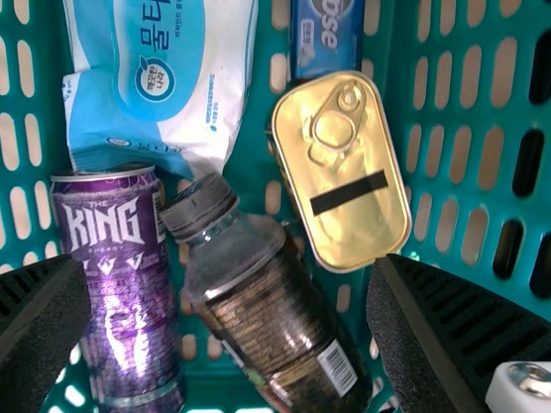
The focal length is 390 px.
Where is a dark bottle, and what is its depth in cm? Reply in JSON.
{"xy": [271, 328], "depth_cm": 19.6}
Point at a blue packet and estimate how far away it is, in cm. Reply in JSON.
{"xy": [325, 35], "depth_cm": 20.3}
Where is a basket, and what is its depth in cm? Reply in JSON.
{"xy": [474, 59], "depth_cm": 16.6}
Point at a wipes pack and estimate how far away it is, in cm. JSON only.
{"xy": [161, 80], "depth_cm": 18.3}
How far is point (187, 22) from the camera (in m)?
0.18
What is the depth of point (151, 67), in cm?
18.1
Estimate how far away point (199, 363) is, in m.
0.28
